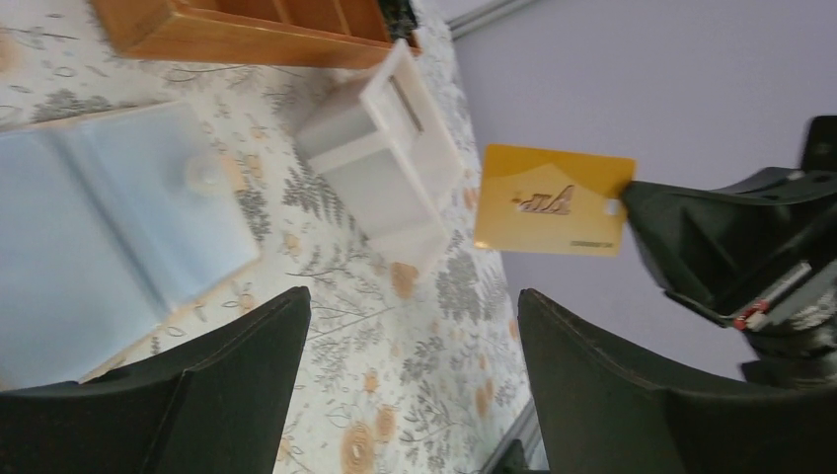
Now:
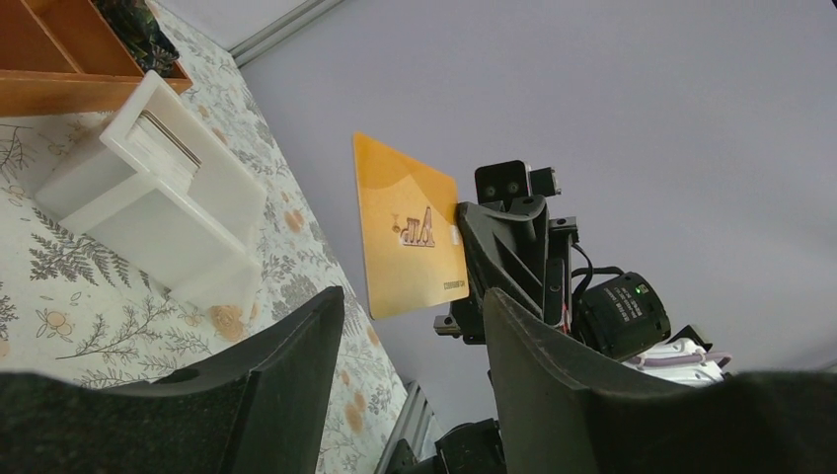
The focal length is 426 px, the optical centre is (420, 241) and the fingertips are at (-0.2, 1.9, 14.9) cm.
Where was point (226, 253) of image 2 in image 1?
[423, 217]
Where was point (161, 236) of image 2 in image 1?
[376, 190]
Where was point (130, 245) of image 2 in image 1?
[350, 192]
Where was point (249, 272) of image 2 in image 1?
[438, 239]
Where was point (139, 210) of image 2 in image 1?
[367, 163]
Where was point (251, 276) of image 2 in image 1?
[437, 244]
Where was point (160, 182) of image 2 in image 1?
[392, 142]
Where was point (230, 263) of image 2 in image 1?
[423, 227]
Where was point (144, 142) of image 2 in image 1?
[387, 104]
